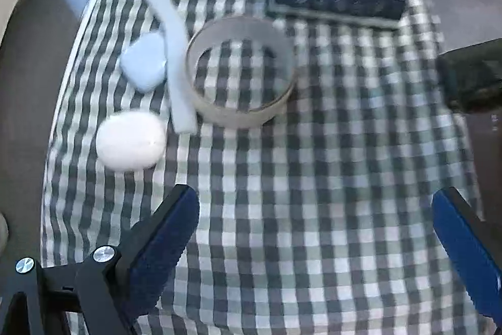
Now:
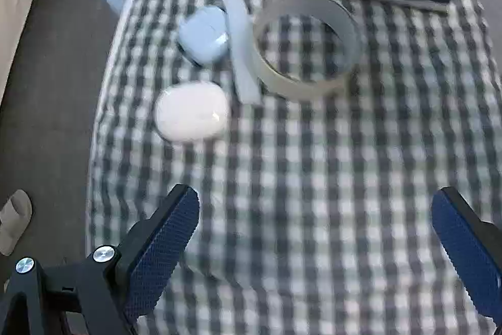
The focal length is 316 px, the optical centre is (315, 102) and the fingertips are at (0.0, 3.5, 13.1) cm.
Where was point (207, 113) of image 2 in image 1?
[144, 142]
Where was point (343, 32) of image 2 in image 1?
[282, 55]
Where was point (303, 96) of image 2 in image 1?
[238, 123]
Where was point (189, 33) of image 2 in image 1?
[132, 59]
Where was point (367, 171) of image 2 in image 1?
[305, 202]
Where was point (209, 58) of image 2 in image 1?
[149, 85]
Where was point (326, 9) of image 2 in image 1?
[263, 32]
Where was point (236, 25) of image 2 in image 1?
[173, 51]
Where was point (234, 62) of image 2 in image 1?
[169, 90]
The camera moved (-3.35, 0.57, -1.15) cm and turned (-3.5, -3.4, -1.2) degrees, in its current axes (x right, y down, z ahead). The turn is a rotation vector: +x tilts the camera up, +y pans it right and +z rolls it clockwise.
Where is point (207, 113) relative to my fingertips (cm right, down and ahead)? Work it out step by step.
Match in image 1: (144, 142)
Lens distortion: too large to triangulate
Depth: about 21.9 cm
Right of the camera: about -7.8 cm
Down from the camera: about 0.8 cm
Offset = (right, down, depth) - fingertips = (-7.8, 0.8, 21.9) - (0.0, 3.5, 13.1) = (-7.8, -2.7, 8.8) cm
If I closed now, would that point be between the fingertips? no
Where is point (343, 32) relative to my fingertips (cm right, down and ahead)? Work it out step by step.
Match in image 1: (282, 55)
Lens distortion: small
Corrected for the turn = (282, 55) rotated by (3.5, 3.4, 1.2) degrees = (302, 35)
Disparity in x = 302 - 343 = -41 px
Pixels from centre = 302 - 315 = -13 px
Depth = (focal length * move right - pixels from centre * move ahead) / disparity = (316 * (-3.35) - (-13) * (-1.15)) / (-41) = (-1058.6 - 14.95) / (-41) = -1073.55 / (-41) = 26.2 cm
Right of the camera = (x - centre x) * depth / focal length = (343 - 315) * 26.2 / 316 = 2.3 cm
Down from the camera = (y - centre y) * depth / focal length = (32 - 102) * 26.2 / 316 = -5.8 cm
Offset = (right, down, depth) - fingertips = (2.3, -5.8, 26.2) - (0.0, 3.5, 13.1) = (2.3, -9.3, 13.1) cm
If I closed now, would that point be between the fingertips? no
